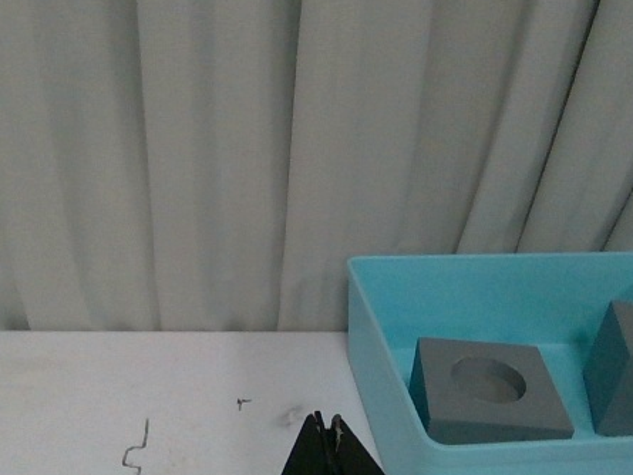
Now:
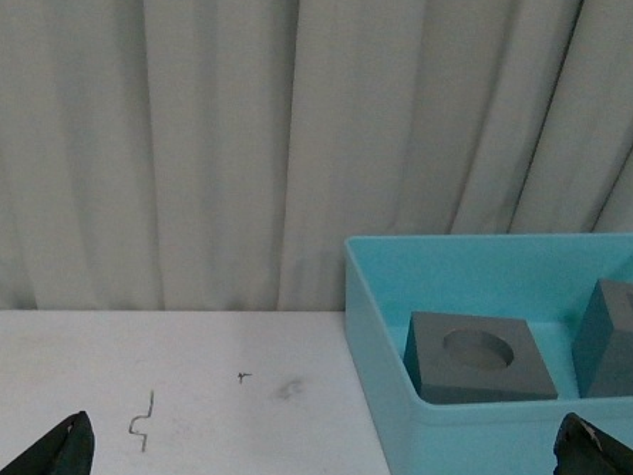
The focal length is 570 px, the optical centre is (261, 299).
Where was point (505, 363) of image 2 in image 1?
[517, 395]
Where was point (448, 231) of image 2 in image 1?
[455, 249]
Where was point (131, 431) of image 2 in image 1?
[125, 463]
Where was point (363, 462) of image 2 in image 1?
out of view
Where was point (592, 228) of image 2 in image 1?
[603, 246]
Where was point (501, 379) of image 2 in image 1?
[514, 413]
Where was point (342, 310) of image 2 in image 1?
[344, 331]
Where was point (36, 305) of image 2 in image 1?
[28, 326]
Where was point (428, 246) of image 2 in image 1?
[434, 266]
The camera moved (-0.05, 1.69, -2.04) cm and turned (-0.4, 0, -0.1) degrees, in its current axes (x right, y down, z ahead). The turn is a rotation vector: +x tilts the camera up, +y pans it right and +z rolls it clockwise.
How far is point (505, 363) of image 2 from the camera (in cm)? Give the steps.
In image 1: (517, 395)
Lens distortion: small
Without the rotation = (517, 395) rotated by (0.4, 0, 0.1) degrees = (517, 391)
Parallax in y = 391 - 363 = 28 px
Pixels from centre = 391 - 299 = 92 px
Depth = (focal length * move down - pixels from centre * move ahead) / parallax = (570 * 1.69 - 92 * (-2.04)) / 28 = (963.3 - (-187.68)) / 28 = 1150.98 / 28 = 41.1 cm
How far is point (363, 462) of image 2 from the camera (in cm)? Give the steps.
In image 1: out of view, so can't triangulate
Depth by eye: about 43.7 cm
